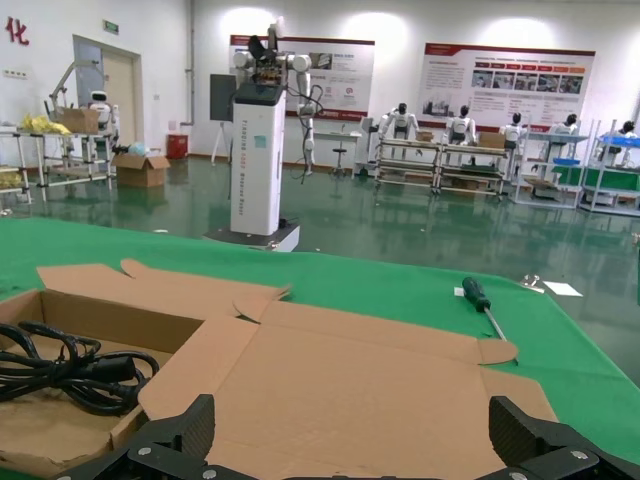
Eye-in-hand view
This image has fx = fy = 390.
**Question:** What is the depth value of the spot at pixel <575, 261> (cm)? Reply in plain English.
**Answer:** The spot at pixel <575, 261> sits 356 centimeters from the camera.

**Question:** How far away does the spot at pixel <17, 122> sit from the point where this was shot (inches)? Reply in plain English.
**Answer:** From where the picture was taken, the spot at pixel <17, 122> is about 183 inches away.

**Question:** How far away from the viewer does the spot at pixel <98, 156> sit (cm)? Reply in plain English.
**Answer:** In this image, the depth of the spot at pixel <98, 156> is roughly 511 centimeters.

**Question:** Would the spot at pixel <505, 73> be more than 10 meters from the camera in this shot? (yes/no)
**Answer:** No

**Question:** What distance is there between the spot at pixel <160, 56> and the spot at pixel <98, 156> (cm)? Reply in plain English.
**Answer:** Taking depth into account, the spot at pixel <160, 56> and the spot at pixel <98, 156> are 248 centimeters apart.

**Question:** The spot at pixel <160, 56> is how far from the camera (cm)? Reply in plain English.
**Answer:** From where the picture was taken, the spot at pixel <160, 56> is about 656 centimeters away.

